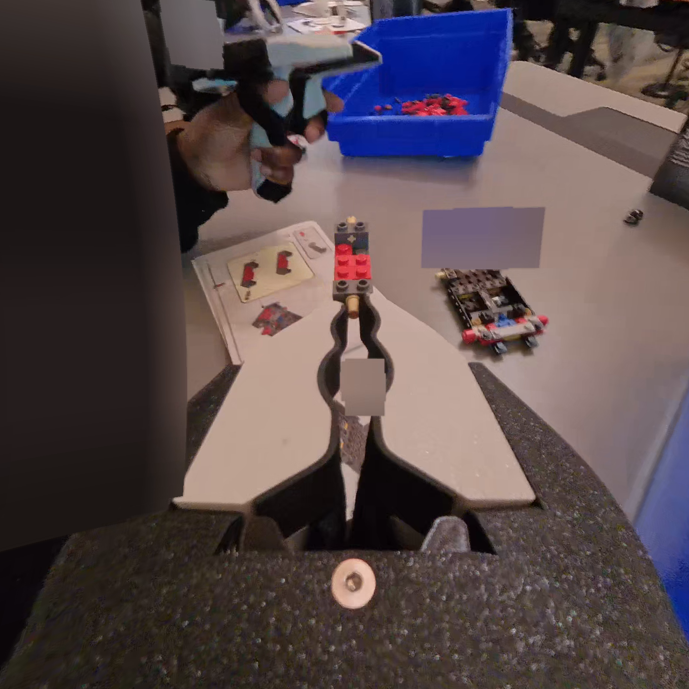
**Which object lies further away from the lens, the spot at 605,254 or the spot at 422,98?**
the spot at 422,98

**Which object lies further away from the lens, the spot at 310,69 or the spot at 230,436?**
the spot at 310,69

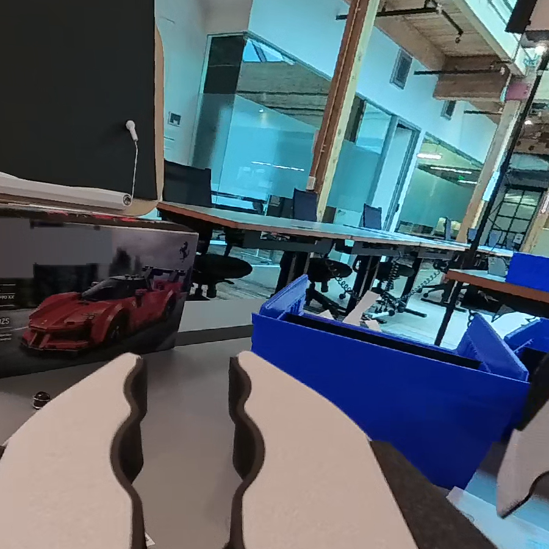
**Which object lies further away from the lens, the spot at 149,221 or the spot at 340,242?**
the spot at 340,242

**Which object lies further away from the lens, the spot at 110,158 or the spot at 81,341?**
the spot at 110,158

